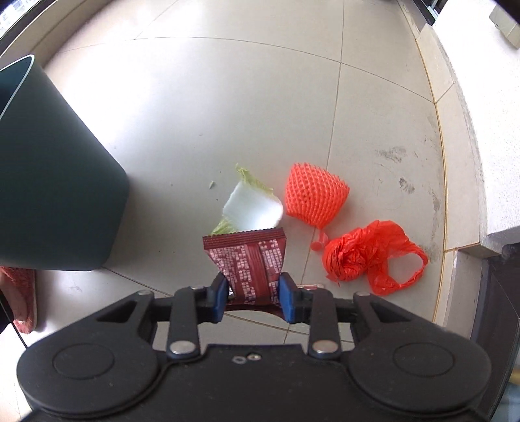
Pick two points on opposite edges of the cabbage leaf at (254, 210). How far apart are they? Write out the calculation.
Physical span ≈ 8.3 cm
Endpoints: (227, 200), (280, 220)
Span in the image = √((280 - 227)² + (220 - 200)²) = 57 px
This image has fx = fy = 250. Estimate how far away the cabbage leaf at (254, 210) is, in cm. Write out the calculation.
Distance = focal length · physical span / span in the image = 250 · 8.3 / 57 = 36.4 cm
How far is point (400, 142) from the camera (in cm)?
40.5
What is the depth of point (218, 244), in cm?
12.5
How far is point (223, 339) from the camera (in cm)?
32.2
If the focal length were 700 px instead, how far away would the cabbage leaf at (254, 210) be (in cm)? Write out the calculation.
Distance = focal length · physical span / span in the image = 700 · 8.3 / 57 = 101.9 cm
